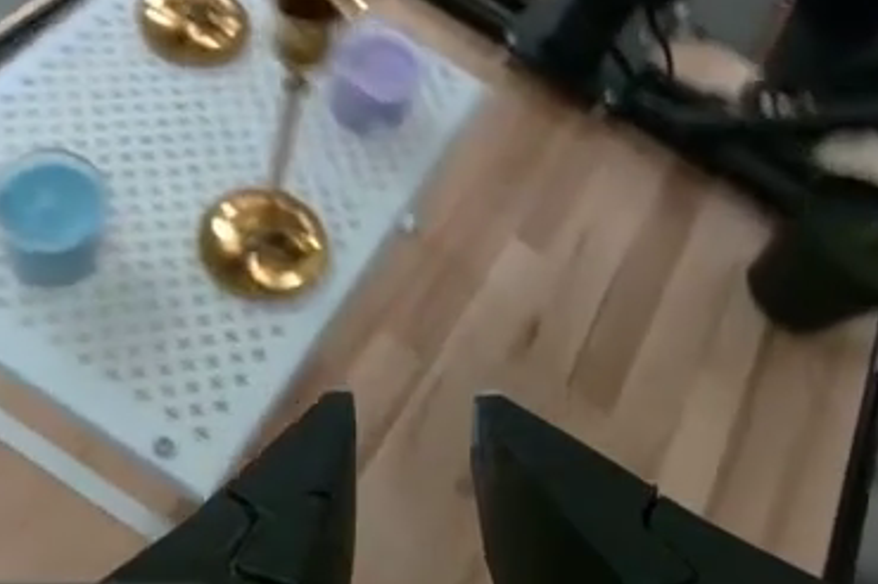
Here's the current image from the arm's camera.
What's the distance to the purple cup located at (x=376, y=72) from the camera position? 43.8 centimetres
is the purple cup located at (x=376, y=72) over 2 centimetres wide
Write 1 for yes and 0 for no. 1
